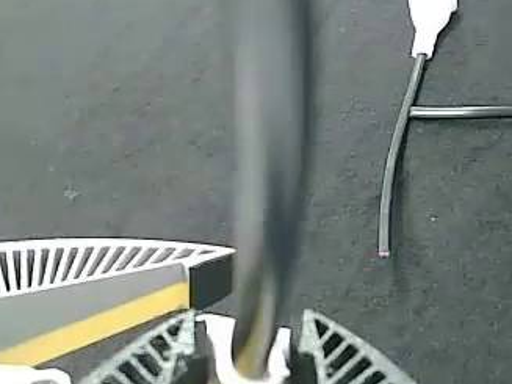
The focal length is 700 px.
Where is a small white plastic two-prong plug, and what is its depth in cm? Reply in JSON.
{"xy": [432, 5], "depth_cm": 34.2}
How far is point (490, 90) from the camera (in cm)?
30.4
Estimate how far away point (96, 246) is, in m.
0.179
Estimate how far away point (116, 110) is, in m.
0.390
